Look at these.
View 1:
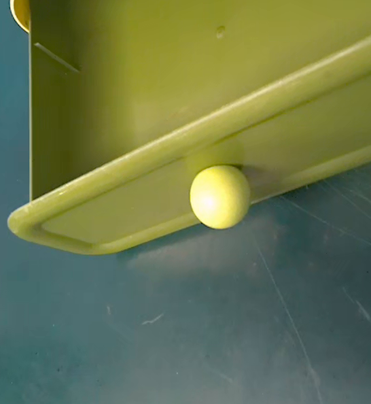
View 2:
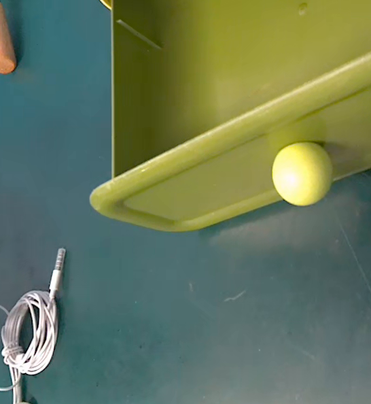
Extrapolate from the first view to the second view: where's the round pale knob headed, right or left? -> right
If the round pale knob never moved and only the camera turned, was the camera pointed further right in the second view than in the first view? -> no
